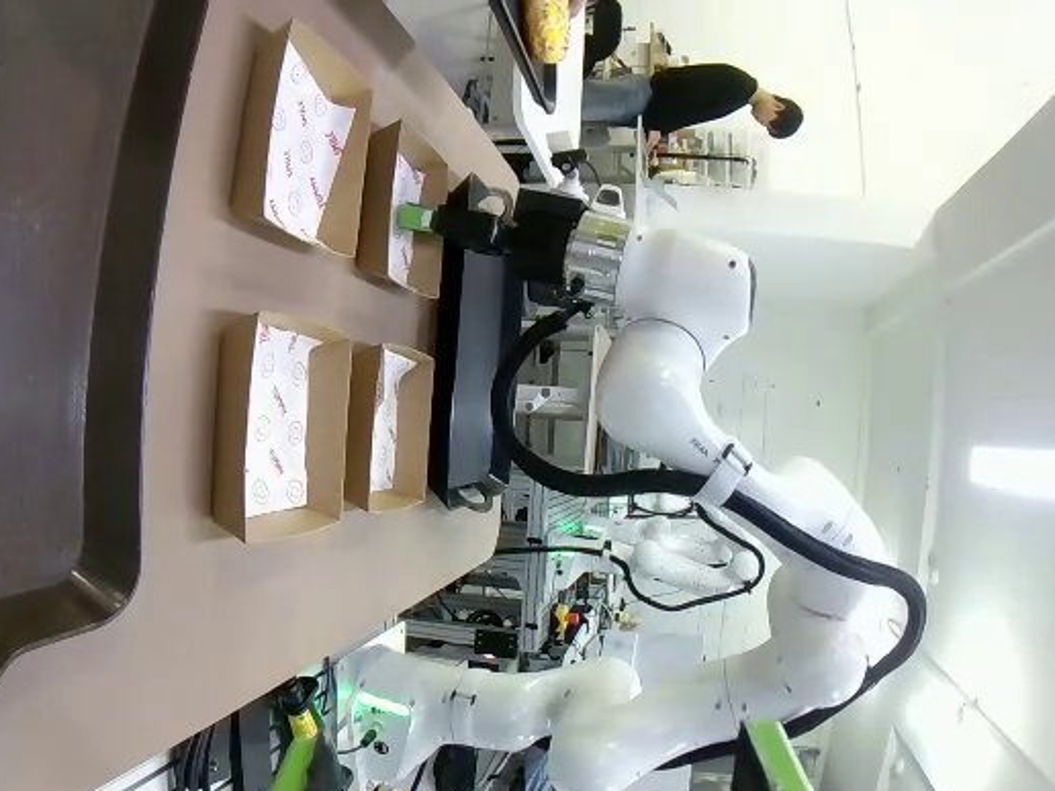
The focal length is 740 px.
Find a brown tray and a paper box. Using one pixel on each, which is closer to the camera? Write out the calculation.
Brown tray: pixel (27, 113), depth ≈ 24.6 cm
Paper box: pixel (399, 464), depth ≈ 73.3 cm
Comparison: 24.6 < 73.3
Answer: brown tray
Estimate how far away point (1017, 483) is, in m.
2.974
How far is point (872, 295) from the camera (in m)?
4.603
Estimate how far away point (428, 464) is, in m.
0.794
